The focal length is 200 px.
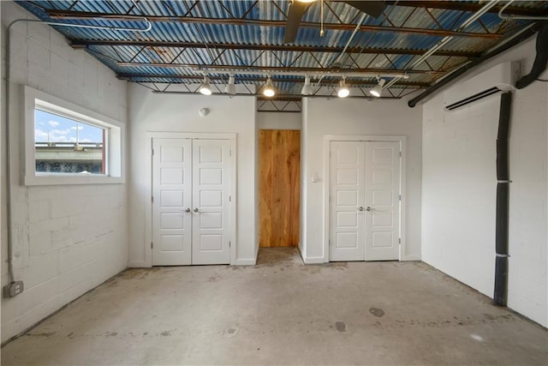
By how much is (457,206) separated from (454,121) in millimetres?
1347

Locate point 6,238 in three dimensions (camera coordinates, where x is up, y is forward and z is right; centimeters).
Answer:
(-53, 192, -253)

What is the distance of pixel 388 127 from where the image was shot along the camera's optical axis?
3.87 metres

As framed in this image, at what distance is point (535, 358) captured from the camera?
178 cm

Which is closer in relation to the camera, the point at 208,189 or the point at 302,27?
the point at 302,27

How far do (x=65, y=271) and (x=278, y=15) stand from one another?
12.8ft

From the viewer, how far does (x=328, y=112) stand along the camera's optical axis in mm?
3818

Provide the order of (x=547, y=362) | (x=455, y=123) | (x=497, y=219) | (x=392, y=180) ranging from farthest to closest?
(x=392, y=180) → (x=455, y=123) → (x=497, y=219) → (x=547, y=362)

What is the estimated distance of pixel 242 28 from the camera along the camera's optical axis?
241cm

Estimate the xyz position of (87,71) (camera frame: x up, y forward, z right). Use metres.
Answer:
(1.55, 2.82, -2.59)

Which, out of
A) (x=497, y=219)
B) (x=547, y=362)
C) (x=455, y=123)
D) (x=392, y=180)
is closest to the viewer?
(x=547, y=362)

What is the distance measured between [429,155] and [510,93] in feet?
4.65

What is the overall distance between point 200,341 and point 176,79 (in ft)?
12.5

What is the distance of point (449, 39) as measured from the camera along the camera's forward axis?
7.48ft

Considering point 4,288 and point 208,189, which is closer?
point 4,288

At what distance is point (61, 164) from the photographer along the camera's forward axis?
2.55 meters

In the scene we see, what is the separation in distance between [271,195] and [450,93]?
12.1 feet

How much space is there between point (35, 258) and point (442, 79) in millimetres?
5965

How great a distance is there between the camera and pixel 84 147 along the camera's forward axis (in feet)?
9.66

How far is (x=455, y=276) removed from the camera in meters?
3.18

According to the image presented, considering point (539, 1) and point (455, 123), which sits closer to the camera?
point (539, 1)

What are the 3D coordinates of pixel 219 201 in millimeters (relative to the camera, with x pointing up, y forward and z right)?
(-326, 3678, -985)

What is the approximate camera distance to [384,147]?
385 cm
